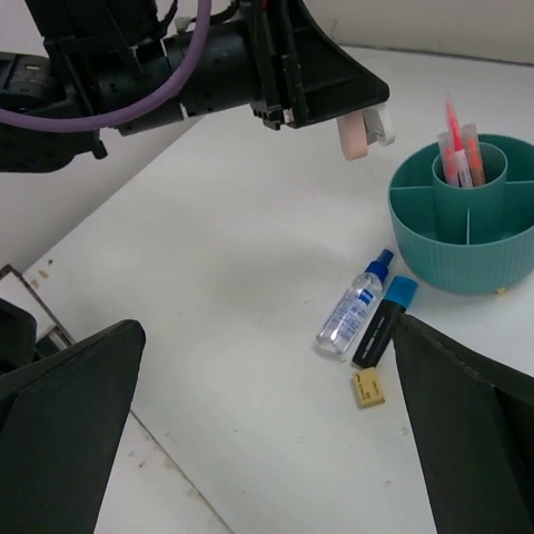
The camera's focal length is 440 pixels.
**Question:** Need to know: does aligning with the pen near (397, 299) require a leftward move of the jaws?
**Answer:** Nope

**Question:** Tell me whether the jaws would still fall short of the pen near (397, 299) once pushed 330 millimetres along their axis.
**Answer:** Nope

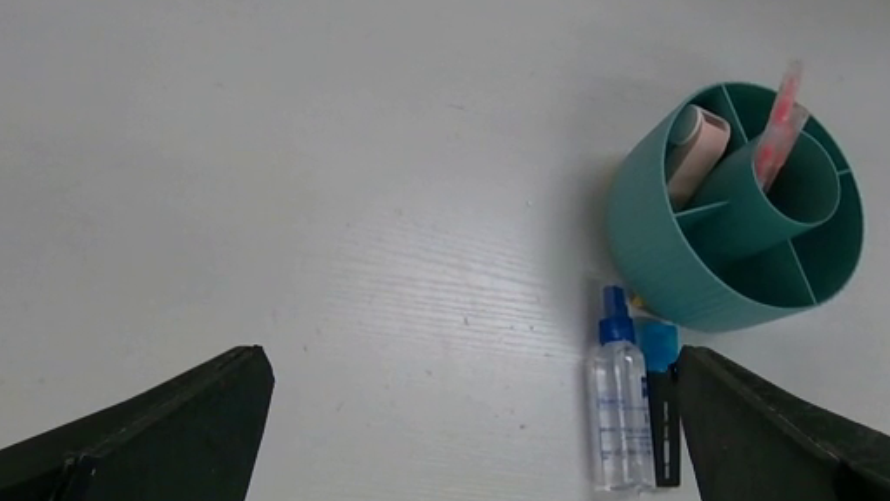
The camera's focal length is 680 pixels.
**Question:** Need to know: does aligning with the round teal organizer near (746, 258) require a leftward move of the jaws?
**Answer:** Nope

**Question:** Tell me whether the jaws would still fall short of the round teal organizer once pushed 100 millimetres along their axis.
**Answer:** Yep

